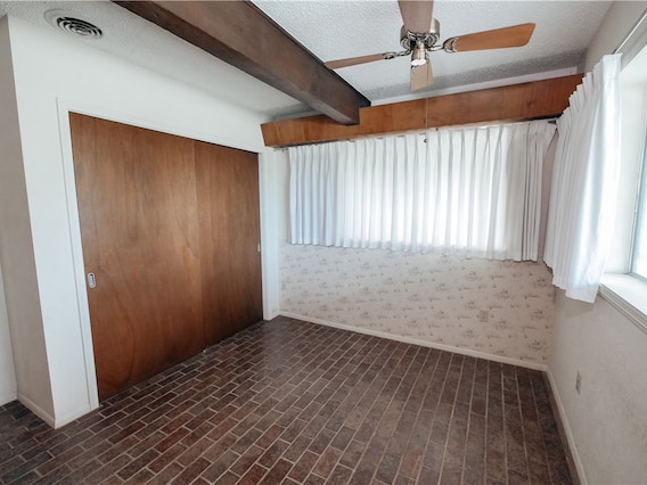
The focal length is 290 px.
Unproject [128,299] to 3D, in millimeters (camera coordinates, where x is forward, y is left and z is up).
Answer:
(2374, 1560, -461)

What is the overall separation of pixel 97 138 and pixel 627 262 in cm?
346

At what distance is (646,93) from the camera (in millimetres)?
1517

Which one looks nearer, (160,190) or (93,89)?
(93,89)

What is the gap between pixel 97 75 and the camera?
208cm

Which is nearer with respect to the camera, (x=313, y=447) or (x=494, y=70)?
(x=313, y=447)

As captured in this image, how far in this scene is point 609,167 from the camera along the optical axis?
1374mm

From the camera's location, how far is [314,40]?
1.96 m

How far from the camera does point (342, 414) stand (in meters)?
2.11

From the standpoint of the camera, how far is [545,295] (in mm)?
2574

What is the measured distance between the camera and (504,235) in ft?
8.56

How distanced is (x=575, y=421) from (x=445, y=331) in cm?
131

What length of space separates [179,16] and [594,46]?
98.8 inches

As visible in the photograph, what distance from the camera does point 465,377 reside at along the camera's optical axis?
100 inches

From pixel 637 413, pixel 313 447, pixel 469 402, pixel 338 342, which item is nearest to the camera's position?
pixel 637 413

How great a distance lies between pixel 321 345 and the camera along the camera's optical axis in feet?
10.4

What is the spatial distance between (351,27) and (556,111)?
1.72 m

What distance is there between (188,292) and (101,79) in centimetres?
182

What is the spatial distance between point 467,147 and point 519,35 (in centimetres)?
130

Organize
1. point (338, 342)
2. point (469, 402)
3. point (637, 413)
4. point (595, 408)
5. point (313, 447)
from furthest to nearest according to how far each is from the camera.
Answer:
point (338, 342)
point (469, 402)
point (313, 447)
point (595, 408)
point (637, 413)

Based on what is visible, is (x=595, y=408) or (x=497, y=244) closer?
(x=595, y=408)

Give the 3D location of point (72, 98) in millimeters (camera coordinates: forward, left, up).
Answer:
(1973, 1664, 956)

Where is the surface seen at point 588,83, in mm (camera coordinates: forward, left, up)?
(1548, -1413, 846)
